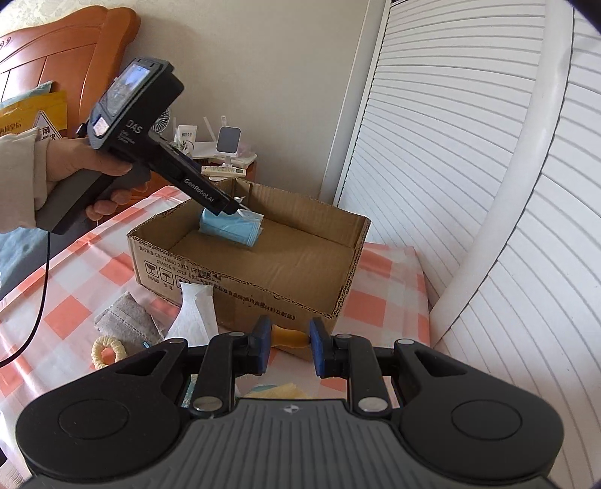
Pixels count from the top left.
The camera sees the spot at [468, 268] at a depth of 33.0 cm.
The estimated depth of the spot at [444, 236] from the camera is 44.6 cm.
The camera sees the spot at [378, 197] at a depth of 72.9 cm.
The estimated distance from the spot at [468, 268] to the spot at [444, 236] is 13.0 cm.
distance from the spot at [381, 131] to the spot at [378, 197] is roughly 20.5 cm
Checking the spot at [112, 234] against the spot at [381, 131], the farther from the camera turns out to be the spot at [381, 131].
